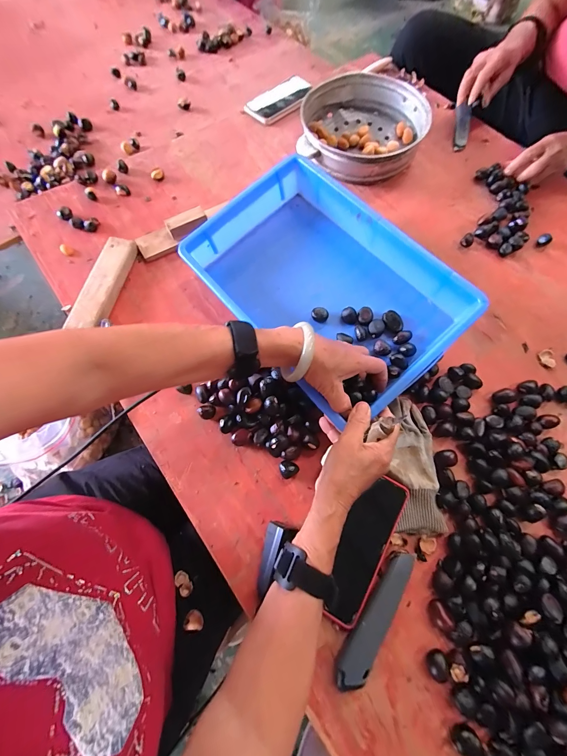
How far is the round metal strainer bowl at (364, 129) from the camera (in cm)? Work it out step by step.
Edge pixels: (300, 119), (432, 119)
Actual size parallel to the image plane ≈ 26.4 cm
Apparent size = 432 − 300 = 132 px
Focal length ≈ 300 px
Depth = focal length × actual size ÷ apparent size = 300 × 26.4 ÷ 132 = 60.0 cm
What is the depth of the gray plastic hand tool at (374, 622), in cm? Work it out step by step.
Edge pixels: (403, 552), (341, 691)
Actual size parallel to the image plane ≈ 16.8 cm
Apparent size = √((403 − 341)² + (691 − 552)²) = 152 px
Depth = focal length × actual size ÷ apparent size = 300 × 16.8 ÷ 152 = 33.2 cm
